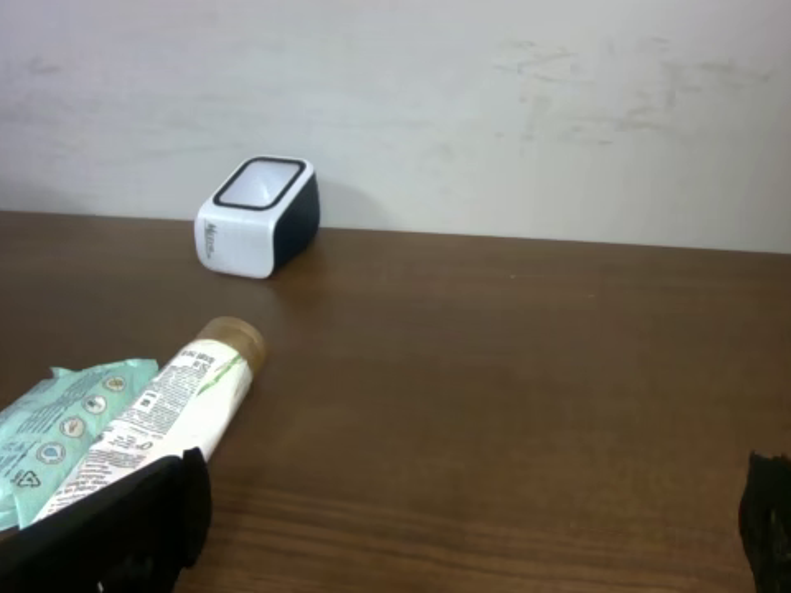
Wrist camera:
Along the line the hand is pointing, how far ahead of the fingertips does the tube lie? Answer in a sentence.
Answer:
In the gripper's forward direction, the gap from the tips to the tube measures 17.3cm.
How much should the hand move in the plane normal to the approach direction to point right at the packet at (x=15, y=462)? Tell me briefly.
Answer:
Move the gripper 22.6cm to the left and 11.7cm down.
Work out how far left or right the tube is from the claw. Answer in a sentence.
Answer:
Measured left/right from the fingertips, the tube sits 16.2cm to the left.
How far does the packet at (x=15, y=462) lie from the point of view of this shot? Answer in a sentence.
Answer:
In this image, the depth of the packet at (x=15, y=462) is roughly 26.8cm.
